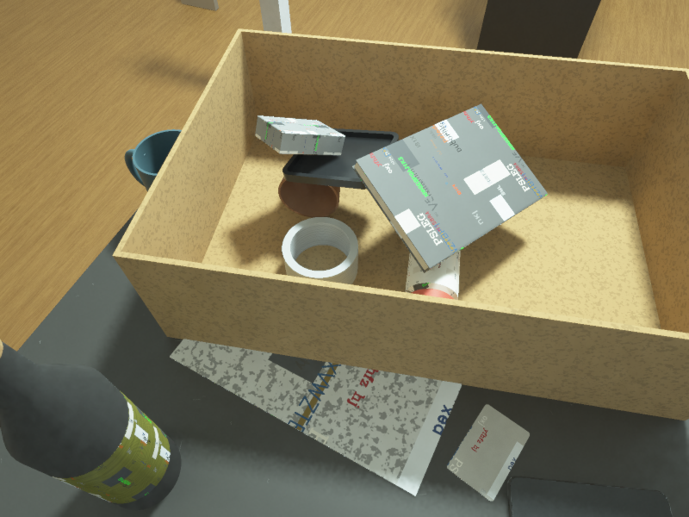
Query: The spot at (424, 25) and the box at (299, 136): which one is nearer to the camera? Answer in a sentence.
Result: Of the spot at (424, 25) and the box at (299, 136), the lower depth value goes to the box at (299, 136).
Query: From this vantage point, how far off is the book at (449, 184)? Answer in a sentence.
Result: The book at (449, 184) appears at a camera distance of 59.2 centimetres.
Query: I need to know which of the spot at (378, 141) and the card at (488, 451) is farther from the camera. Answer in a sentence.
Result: Comparing the spot at (378, 141) with the card at (488, 451), the object at greater depth is the spot at (378, 141).
